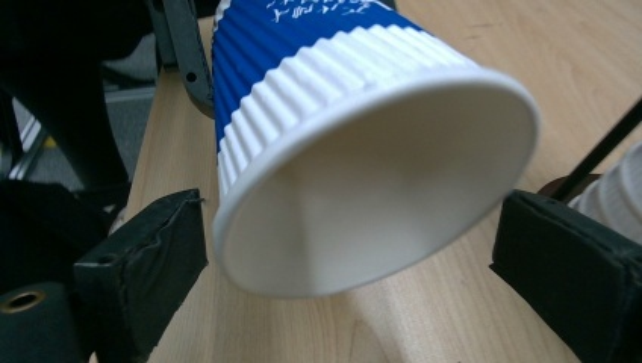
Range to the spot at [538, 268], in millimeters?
74 millimeters

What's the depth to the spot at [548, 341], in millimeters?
155 millimeters

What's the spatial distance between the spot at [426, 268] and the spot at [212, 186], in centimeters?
14.0 centimeters

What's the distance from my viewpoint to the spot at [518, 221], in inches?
3.0 inches

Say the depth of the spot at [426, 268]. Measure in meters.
0.178 meters

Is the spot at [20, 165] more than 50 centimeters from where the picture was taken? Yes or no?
yes

